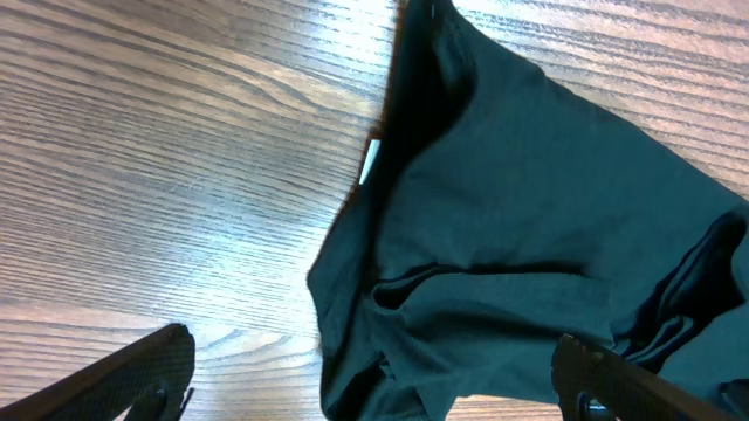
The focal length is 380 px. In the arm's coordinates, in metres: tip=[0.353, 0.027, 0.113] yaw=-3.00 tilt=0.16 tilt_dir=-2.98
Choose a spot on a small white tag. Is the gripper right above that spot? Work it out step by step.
Small white tag: pixel (372, 147)
Spot straight below the gripper: (337, 175)
Error right in the image: about 0.018 m
Error up in the image: about 0.015 m
Image right, in the arm's axes = (cos(yaw), sin(yaw)) = (cos(-3.00), sin(-3.00)) = (-0.990, -0.141)
Image up, in the arm's axes = (-sin(yaw), cos(yaw)) = (0.141, -0.990)
Move = error right * image right + error up * image up = 0.018 * (-0.990, -0.141) + 0.015 * (0.141, -0.990) = (-0.016, -0.017) m
New position = tip + move = (0.353, 0.027) + (-0.016, -0.017) = (0.337, 0.010) m
Distance to move = sqrt((-0.016)^2 + (-0.017)^2) = 0.023 m
Lined up (within 0.02 m)? 0.023 >= 0.02, so no
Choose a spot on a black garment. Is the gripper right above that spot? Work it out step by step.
Black garment: pixel (531, 228)
Spot straight below the gripper: (337, 175)
Error right in the image: about 0.120 m
Error up in the image: about -0.040 m
Image right, in the arm's axes = (cos(yaw), sin(yaw)) = (cos(-3.00), sin(-3.00)) = (-0.990, -0.141)
Image up, in the arm's axes = (-sin(yaw), cos(yaw)) = (0.141, -0.990)
Move = error right * image right + error up * image up = 0.120 * (-0.990, -0.141) + (-0.040) * (0.141, -0.990) = (-0.124, 0.023) m
New position = tip + move = (0.353, 0.027) + (-0.124, 0.023) = (0.229, 0.050) m
Distance to move = sqrt((-0.124)^2 + 0.023^2) = 0.126 m
Lined up (within 0.02 m)? 0.126 >= 0.02, so no
